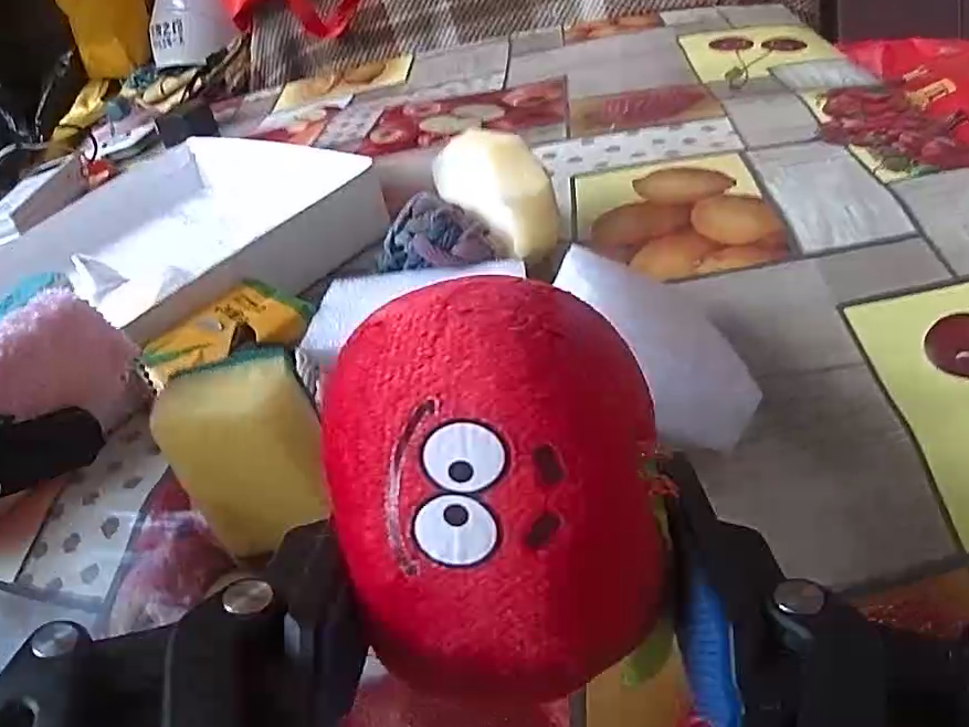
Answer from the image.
Compared with the yellow sponge, which side edge of the frame is the red plush toy at (485, 412) closer to, right or left?
Options: left | right
Answer:
right
An arm moving in from the image's right side grabs the first object it reaches horizontally. Which is it, the pink toy at (49, 353) or the red plush toy at (485, 412)?
Options: the pink toy | the red plush toy
Answer:
the red plush toy
After rotating the image 180 degrees, does the yellow sponge appear to the left of the pink toy at (49, 353)?
Options: yes | no
Answer:
yes
Using a camera frame where z increases straight out from the lens, is the z value of the red plush toy at (485, 412) smaller than that of the pink toy at (49, 353)?
Options: yes | no
Answer:
yes
